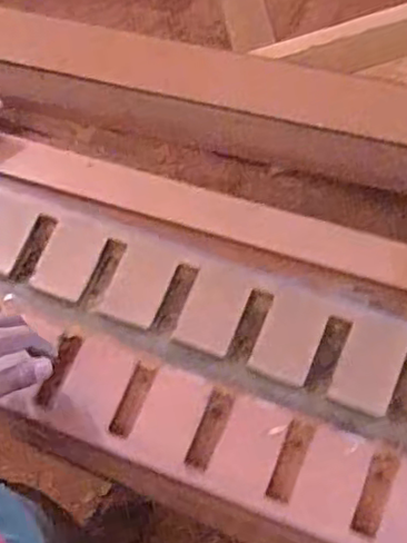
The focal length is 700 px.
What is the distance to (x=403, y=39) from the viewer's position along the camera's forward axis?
3.470 ft

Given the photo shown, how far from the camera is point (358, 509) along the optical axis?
0.641 metres

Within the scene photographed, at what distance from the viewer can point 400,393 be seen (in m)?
0.692

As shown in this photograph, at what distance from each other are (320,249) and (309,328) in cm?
21.5

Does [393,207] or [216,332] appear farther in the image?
[393,207]

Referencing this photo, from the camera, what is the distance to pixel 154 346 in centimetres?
72.1

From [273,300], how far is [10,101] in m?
0.495

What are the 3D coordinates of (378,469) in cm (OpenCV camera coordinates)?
(16.7, 19.0, 66.1)

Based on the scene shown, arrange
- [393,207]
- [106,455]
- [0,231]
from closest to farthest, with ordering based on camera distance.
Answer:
1. [106,455]
2. [0,231]
3. [393,207]

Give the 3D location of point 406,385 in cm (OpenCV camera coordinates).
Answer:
(20.0, 11.5, 69.5)

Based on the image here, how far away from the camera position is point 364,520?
63.4cm

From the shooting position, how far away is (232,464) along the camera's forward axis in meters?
0.658

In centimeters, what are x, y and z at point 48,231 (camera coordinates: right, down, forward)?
(-17.1, -4.1, 77.1)

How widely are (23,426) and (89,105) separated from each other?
498 millimetres

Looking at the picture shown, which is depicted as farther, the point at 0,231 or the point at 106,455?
the point at 0,231

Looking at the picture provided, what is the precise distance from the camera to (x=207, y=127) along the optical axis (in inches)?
38.93

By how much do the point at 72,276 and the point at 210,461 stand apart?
0.252 m

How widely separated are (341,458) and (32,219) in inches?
16.39

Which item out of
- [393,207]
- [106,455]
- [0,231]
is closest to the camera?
[106,455]

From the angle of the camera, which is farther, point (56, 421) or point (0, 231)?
point (0, 231)

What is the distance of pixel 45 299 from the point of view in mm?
744

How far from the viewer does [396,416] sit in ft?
2.243

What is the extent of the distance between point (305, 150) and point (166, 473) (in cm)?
50.2
